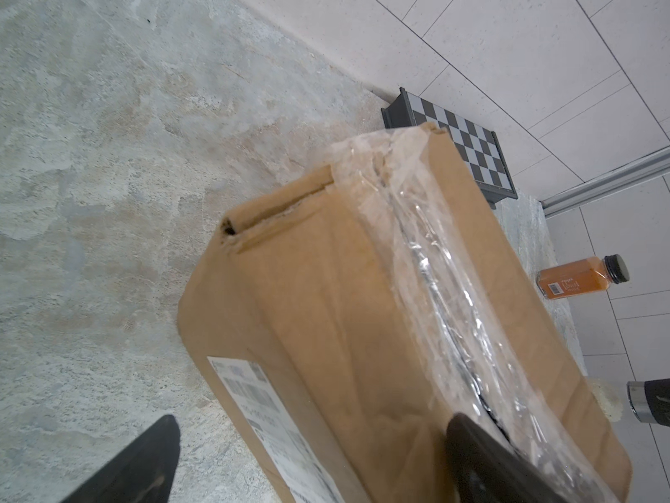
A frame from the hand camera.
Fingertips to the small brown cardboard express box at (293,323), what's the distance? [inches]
around 1.5 in

